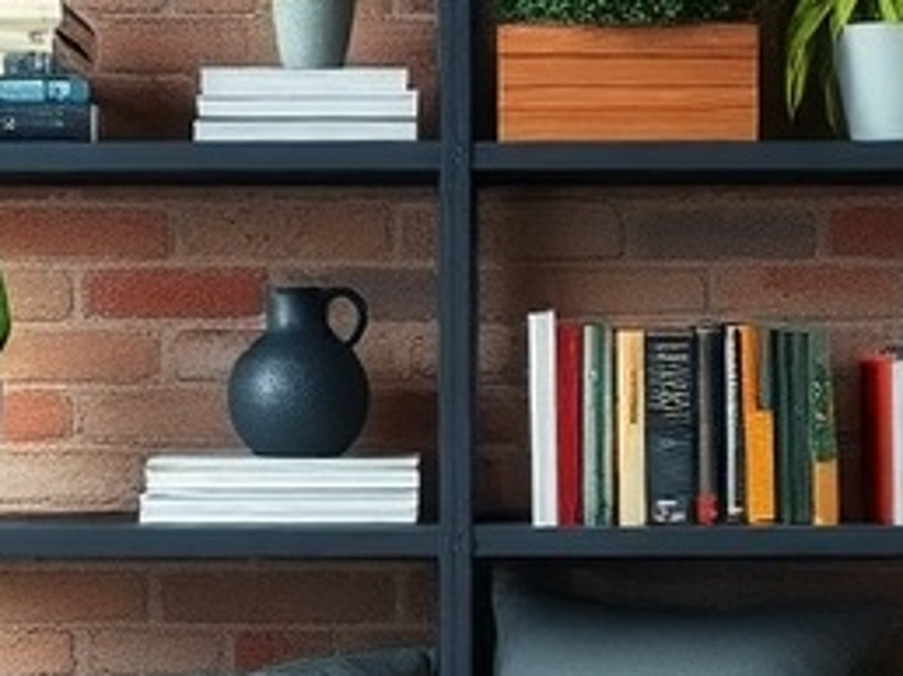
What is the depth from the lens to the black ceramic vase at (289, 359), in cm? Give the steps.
Opposite edges: (297, 283), (297, 458)
Real size across the view ≈ 19.9 cm
Size in pixels = 458 − 283 = 175 px
Focal length ≈ 3830 px
Distance = focal length × real size ÷ size in pixels = 3830 × 19.9 ÷ 175 = 435.5 cm
